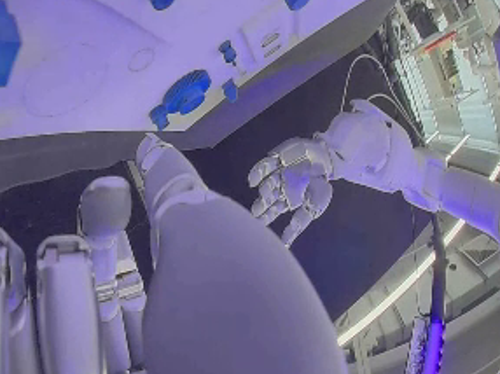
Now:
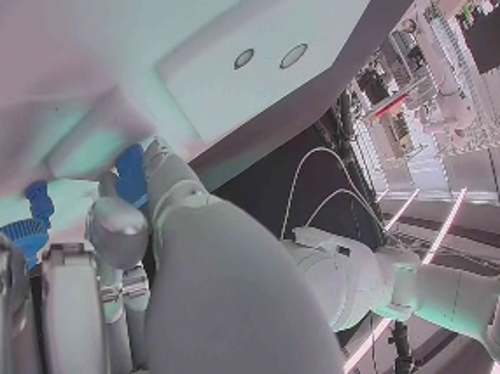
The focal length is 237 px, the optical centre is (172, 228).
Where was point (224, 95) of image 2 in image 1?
[316, 7]
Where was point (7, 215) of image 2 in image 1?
[204, 58]
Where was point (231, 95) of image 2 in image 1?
[319, 8]
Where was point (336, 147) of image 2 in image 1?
[383, 68]
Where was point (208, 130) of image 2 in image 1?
[302, 29]
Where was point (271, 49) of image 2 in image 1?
out of view
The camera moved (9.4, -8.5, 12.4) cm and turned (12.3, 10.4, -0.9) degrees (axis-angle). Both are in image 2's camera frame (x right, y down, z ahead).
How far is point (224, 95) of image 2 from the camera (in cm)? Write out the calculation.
In image 1: (316, 7)
Lens distortion: too large to triangulate
Estimated depth: about 14.0 cm
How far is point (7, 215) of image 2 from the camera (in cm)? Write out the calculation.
In image 1: (204, 58)
Lens distortion: too large to triangulate
Estimated depth: about 12.6 cm
